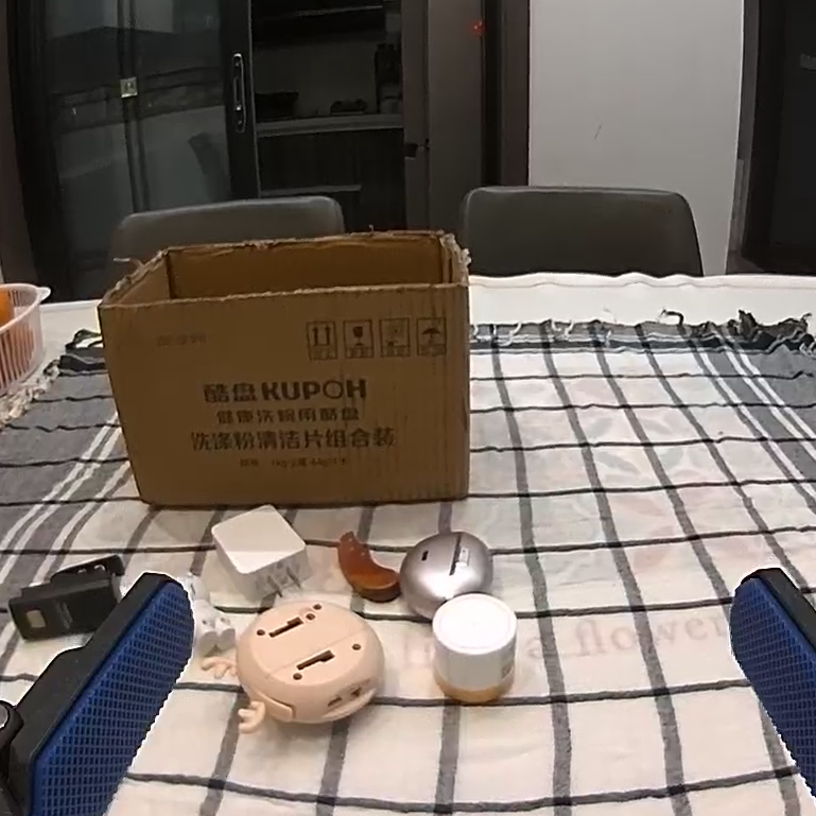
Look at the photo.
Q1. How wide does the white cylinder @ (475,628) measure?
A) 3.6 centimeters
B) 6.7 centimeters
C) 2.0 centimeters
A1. A)

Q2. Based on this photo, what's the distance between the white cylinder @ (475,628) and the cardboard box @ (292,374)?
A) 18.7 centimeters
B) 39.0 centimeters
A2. A)

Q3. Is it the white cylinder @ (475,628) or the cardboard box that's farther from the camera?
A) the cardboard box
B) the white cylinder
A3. A)

